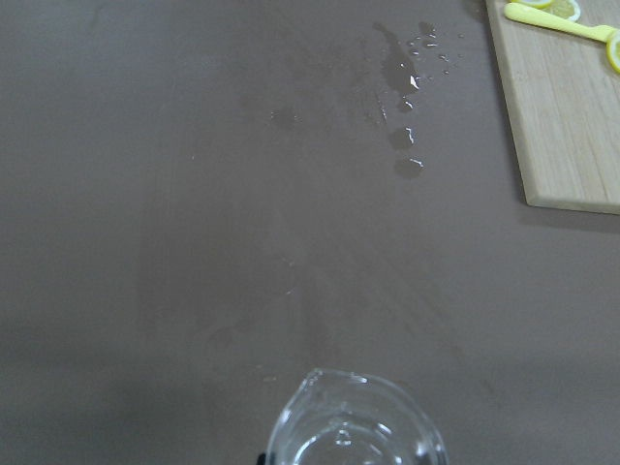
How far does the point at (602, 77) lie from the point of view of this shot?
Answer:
around 457 mm
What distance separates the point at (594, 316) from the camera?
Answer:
around 350 mm
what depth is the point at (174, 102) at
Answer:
around 412 mm
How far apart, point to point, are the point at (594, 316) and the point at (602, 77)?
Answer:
around 260 mm
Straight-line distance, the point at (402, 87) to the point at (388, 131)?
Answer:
around 60 mm
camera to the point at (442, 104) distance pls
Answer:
around 443 mm
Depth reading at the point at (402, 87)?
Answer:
around 448 mm
